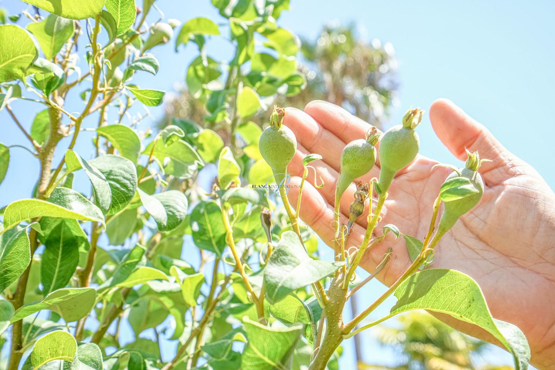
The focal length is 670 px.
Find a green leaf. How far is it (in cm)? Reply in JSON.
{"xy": [62, 303], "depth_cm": 39.8}
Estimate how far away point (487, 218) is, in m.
0.562
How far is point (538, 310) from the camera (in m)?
0.524
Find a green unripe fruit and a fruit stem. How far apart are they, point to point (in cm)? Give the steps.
Green unripe fruit: pixel (466, 201), depth ≈ 33.6 cm
Fruit stem: pixel (298, 231), depth ≈ 36.3 cm
Difference in the image plane ≈ 8.6 cm
Depth difference = 36.3 − 33.6 = 2.7 cm
Total distance = √(difference in the image plane² + depth difference²) = √(8.6² + 2.7²) = 9.0 cm
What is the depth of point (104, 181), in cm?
39.5
